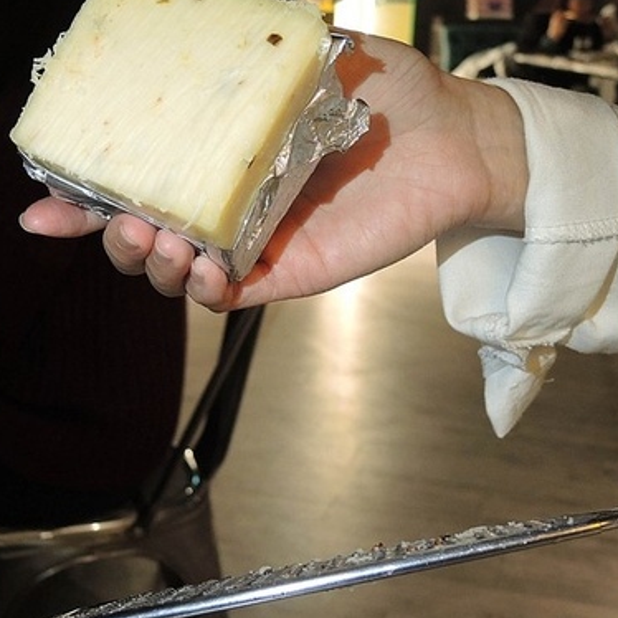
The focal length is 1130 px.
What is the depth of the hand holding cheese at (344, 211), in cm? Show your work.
Endpoints: (29, 234), (504, 90)
Actual size ≈ 17.7 cm
Size in the image = √((504 − 29)² + (234 − 90)²) = 496 px
Distance = focal length × actual size / size in the image = 1130 × 17.7 / 496 = 40.3 cm
